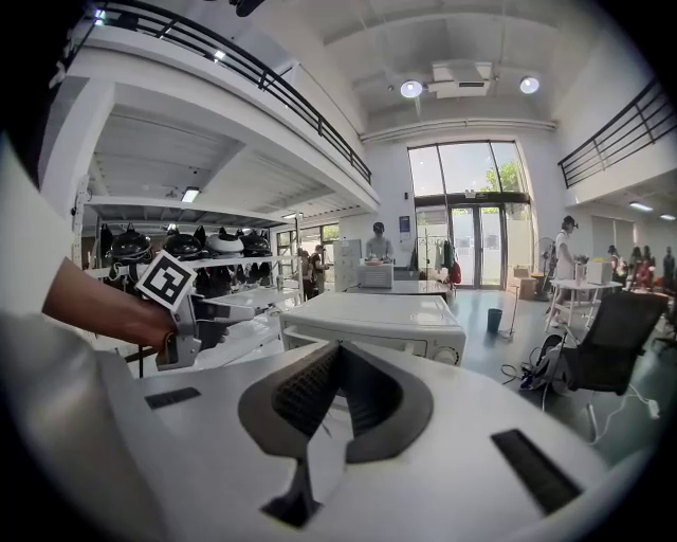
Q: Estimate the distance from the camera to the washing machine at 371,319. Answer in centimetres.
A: Somewhere near 34 centimeters.
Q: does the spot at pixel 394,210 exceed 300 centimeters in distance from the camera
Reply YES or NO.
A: YES
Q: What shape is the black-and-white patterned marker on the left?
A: Square
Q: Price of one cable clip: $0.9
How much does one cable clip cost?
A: $0.9
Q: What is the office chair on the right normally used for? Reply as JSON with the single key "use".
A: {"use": "sitting on"}
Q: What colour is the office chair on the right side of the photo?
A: Black
